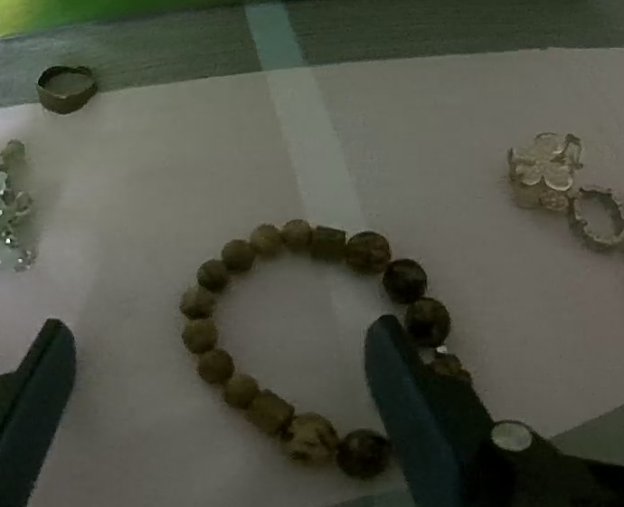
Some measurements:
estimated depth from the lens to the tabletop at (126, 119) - 6 inches
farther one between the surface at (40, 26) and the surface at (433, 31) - The surface at (433, 31)
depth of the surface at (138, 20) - 7 inches
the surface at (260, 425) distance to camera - 5 inches
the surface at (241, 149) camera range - 6 inches
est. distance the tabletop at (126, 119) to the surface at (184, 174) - 1 inch
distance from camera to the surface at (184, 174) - 6 inches
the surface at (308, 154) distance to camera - 6 inches
